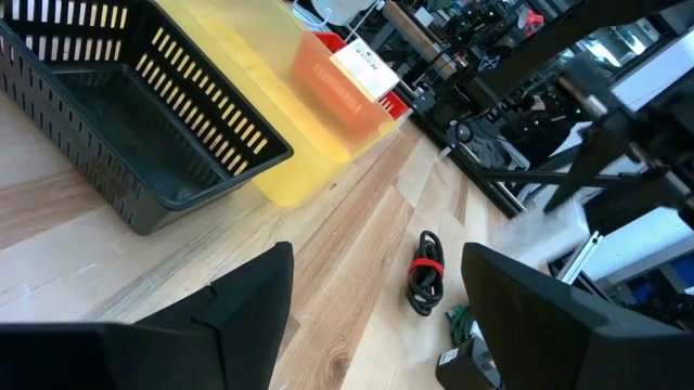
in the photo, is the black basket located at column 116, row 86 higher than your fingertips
Yes.
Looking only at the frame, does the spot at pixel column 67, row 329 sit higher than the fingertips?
No.
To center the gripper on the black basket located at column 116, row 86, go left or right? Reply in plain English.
The black basket located at column 116, row 86 is positioned to the gripper's left.
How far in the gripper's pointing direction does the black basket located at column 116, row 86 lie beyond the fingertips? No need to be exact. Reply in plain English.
The remaining forward travel before the fingers are even with the black basket located at column 116, row 86 is 7 inches.
